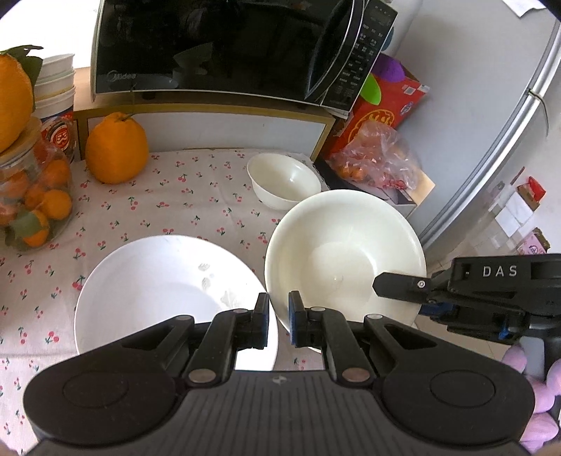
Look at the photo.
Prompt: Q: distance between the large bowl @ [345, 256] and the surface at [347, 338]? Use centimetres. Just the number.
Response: 12.6

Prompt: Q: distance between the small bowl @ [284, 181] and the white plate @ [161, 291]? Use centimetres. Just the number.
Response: 26.4

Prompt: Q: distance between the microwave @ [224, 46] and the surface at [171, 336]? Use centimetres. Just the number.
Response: 36.0

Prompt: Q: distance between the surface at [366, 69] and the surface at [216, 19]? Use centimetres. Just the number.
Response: 28.1

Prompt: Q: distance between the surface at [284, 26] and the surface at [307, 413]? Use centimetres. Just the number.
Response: 41.8

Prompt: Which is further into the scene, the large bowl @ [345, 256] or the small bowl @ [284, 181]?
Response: small bowl

